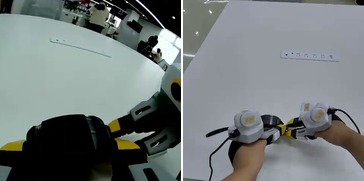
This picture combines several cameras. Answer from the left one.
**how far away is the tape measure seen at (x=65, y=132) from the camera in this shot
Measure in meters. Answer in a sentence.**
The depth of the tape measure seen at (x=65, y=132) is 0.075 m.

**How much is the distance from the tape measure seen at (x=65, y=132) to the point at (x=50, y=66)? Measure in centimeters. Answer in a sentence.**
The segment joining the tape measure seen at (x=65, y=132) and the point at (x=50, y=66) has a length of 22.4 cm.

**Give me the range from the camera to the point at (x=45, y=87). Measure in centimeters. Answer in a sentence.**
The point at (x=45, y=87) sits 20.5 cm from the camera.

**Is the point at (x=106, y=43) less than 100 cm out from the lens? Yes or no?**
Yes

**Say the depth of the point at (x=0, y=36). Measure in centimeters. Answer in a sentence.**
The z-distance from the camera to the point at (x=0, y=36) is 26.4 cm.

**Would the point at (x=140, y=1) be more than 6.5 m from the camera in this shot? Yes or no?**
No

